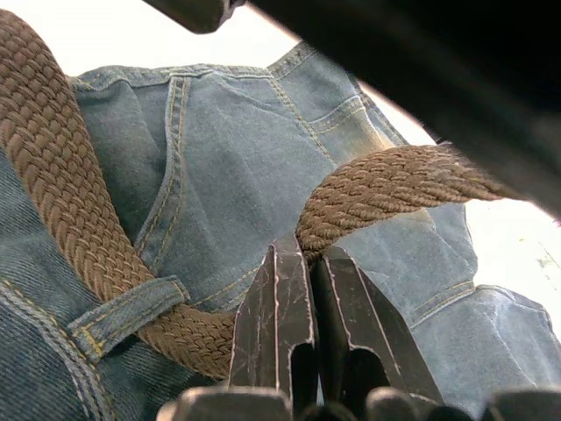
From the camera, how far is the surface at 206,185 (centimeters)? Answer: 18.5 cm.
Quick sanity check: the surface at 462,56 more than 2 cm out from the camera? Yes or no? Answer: Yes.
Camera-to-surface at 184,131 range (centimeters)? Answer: 19.7 cm.
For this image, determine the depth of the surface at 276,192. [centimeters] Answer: 21.8 cm.
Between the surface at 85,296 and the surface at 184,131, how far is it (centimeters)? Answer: 11.3 cm.
